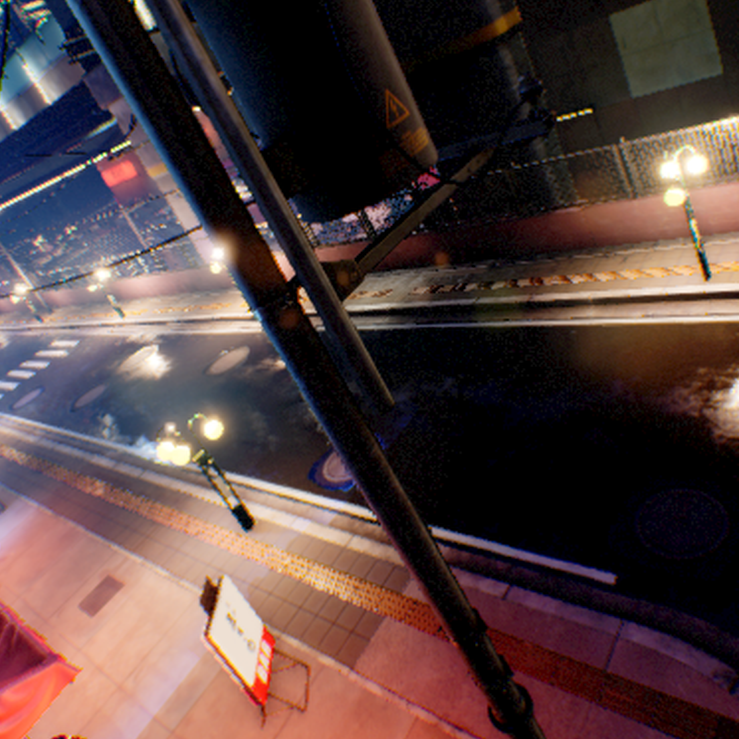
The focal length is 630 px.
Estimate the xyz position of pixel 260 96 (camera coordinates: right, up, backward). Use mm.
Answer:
(-497, 1262, -2755)

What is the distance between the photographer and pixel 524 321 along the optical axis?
13.1 metres

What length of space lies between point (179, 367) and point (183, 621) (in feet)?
36.7

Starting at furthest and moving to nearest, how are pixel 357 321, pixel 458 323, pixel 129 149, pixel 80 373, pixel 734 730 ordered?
pixel 80 373 > pixel 129 149 > pixel 357 321 > pixel 458 323 > pixel 734 730

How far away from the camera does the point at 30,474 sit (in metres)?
17.8

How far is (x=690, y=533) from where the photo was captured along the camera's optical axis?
7.65 meters

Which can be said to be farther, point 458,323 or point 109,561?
point 458,323

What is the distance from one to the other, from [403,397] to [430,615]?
5.27 metres

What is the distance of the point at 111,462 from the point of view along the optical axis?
631 inches

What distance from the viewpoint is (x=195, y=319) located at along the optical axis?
23133 millimetres

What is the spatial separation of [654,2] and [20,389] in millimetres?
27821

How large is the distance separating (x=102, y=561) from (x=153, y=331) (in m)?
13.8

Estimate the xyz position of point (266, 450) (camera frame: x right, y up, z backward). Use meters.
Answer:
(-2.13, -1.56, -13.56)

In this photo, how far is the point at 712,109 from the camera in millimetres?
20370

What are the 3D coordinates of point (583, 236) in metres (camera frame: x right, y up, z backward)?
(4.74, 3.02, -13.68)

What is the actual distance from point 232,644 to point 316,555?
266 centimetres

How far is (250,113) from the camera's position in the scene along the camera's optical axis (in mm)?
2903

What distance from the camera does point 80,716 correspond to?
958cm

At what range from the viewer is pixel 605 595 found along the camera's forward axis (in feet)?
24.7

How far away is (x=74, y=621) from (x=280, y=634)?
4.53 metres

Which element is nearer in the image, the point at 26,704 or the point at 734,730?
the point at 26,704

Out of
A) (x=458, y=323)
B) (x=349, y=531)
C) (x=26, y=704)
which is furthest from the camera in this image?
(x=458, y=323)

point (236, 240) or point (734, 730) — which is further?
point (734, 730)
